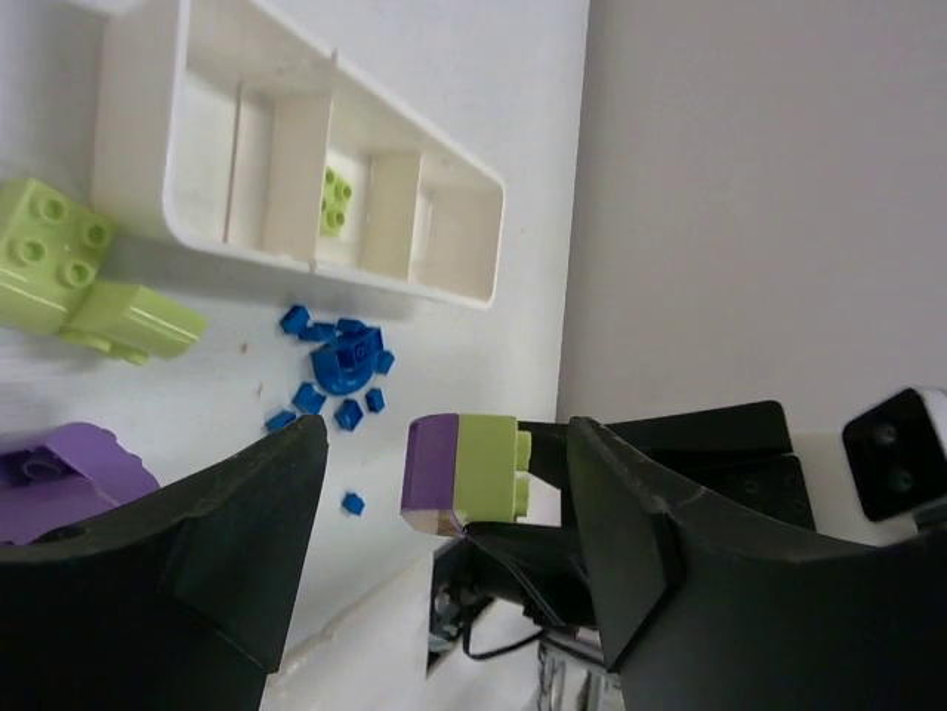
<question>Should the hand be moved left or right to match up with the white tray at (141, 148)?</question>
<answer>left</answer>
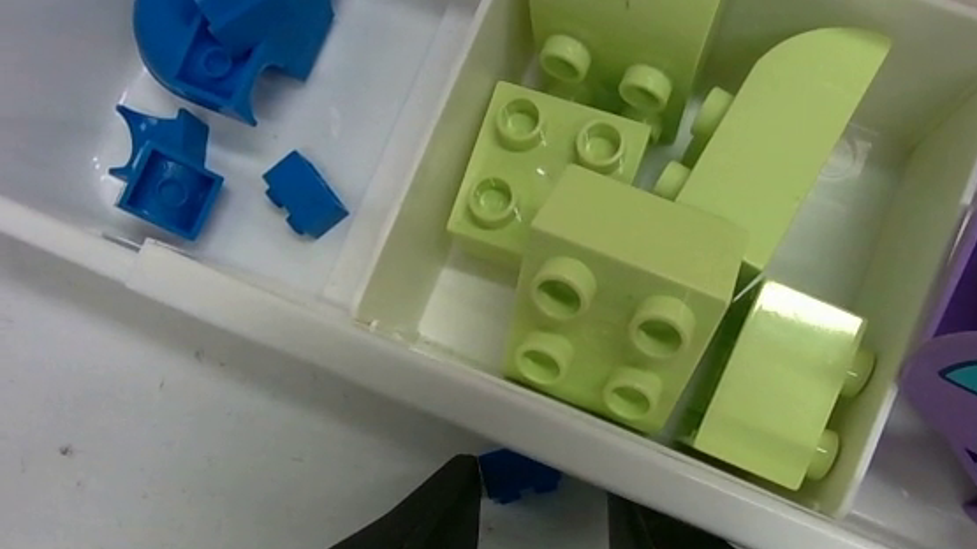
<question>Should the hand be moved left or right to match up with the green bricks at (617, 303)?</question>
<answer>right</answer>
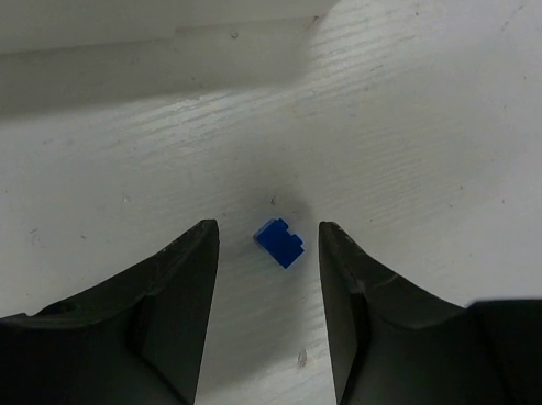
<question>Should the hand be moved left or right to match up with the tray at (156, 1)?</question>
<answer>left</answer>
